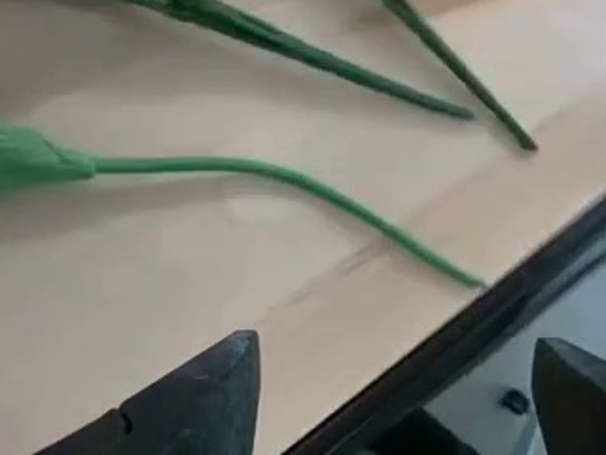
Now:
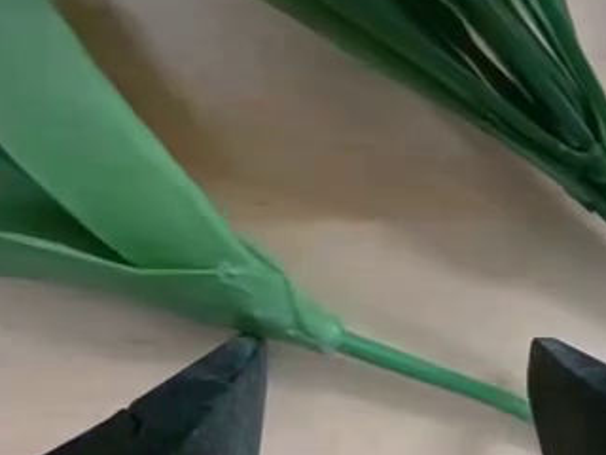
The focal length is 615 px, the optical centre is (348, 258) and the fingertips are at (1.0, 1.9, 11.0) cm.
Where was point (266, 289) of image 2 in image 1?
[30, 143]
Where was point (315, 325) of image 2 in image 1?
[75, 160]
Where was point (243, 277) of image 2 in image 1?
[11, 140]
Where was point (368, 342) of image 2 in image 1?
[111, 160]
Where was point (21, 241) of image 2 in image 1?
out of view
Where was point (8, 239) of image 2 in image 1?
out of view
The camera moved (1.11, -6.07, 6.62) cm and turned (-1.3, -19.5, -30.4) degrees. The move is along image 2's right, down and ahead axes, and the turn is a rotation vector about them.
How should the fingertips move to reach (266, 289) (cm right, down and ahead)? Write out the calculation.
Same point in image 1: (30, 143)
Lens distortion: small
Without the rotation = (30, 143) rotated by (1.3, 19.5, 30.4) degrees = (347, 57)
Shift in y = 57 - 289 = -232 px
Pixels from centre = 57 - 258 = -201 px
Depth = (focal length * move down - pixels from centre * move ahead) / shift = (615 * (-6.07) - (-201) * 6.62) / (-232) = (-3733.05 - (-1330.62)) / (-232) = -2402.43 / (-232) = 10.4 cm
Right of the camera = (x - centre x) * depth / focal length = (266 - 348) * 10.4 / 615 = -1.4 cm
Down from the camera = (y - centre y) * depth / focal length = (289 - 258) * 10.4 / 615 = 0.5 cm
From the fingertips = (right, down, depth) - fingertips = (-1.4, 0.5, 10.4) - (1.0, 1.9, 11.0) = (-2.4, -1.4, -0.6) cm
Is that point where the fingertips would close? maybe
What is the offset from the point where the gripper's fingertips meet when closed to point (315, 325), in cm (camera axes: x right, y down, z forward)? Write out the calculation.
Same point in image 1: (75, 160)
Lens distortion: small
Without the rotation = (75, 160) rotated by (1.3, 19.5, 30.4) degrees = (373, 89)
Shift in y = 89 - 325 = -236 px
Pixels from centre = 89 - 258 = -169 px
Depth = (focal length * move down - pixels from centre * move ahead) / shift = (615 * (-6.07) - (-169) * 6.62) / (-236) = (-3733.05 - (-1118.78)) / (-236) = -2614.27 / (-236) = 11.1 cm
Right of the camera = (x - centre x) * depth / focal length = (315 - 348) * 11.1 / 615 = -0.6 cm
Down from the camera = (y - centre y) * depth / focal length = (325 - 258) * 11.1 / 615 = 1.2 cm
From the fingertips = (right, down, depth) - fingertips = (-0.6, 1.2, 11.1) - (1.0, 1.9, 11.0) = (-1.6, -0.7, 0.1) cm
Is that point where the fingertips would close? yes
